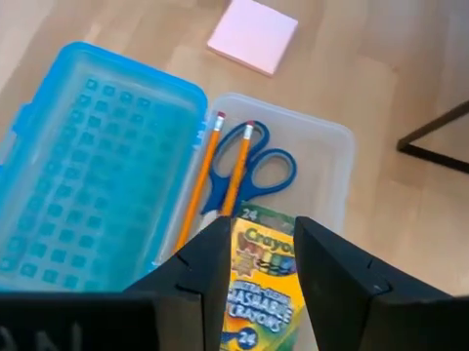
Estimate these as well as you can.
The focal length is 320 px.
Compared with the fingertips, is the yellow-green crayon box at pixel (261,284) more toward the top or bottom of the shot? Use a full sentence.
The yellow-green crayon box at pixel (261,284) is nearer the bottom of the shot than the fingertips.
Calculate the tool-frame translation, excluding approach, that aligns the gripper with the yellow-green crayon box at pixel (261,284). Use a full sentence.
Aligning the claw with the yellow-green crayon box at pixel (261,284) in the end effector's frame takes 10 mm to the right and 104 mm down.
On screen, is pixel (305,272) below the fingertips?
Yes.
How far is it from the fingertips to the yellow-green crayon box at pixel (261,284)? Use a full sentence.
The gap from the gripper tips to the yellow-green crayon box at pixel (261,284) is around 148 mm.
